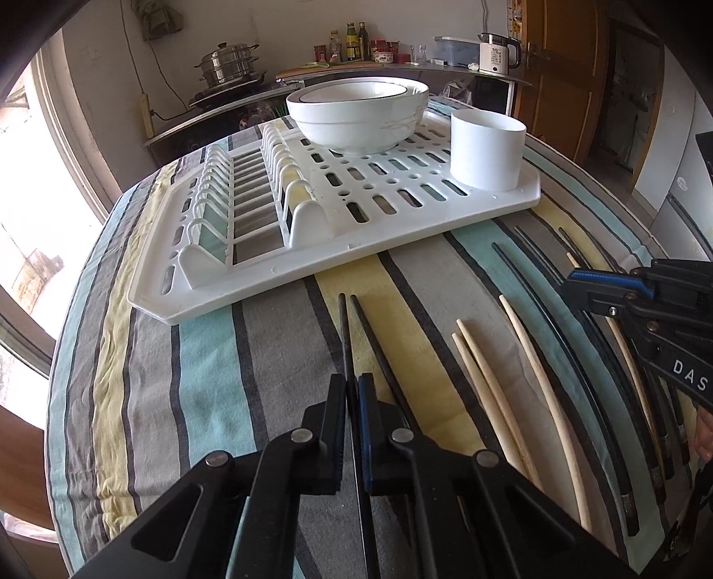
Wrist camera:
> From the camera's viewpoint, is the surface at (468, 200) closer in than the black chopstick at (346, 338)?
nope
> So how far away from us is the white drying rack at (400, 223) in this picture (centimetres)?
18.4
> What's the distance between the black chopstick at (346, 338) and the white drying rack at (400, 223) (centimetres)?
9.3
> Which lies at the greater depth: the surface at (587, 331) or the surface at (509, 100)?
surface at (509, 100)
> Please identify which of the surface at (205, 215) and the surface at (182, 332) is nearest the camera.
surface at (182, 332)
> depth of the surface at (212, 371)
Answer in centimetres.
14.4
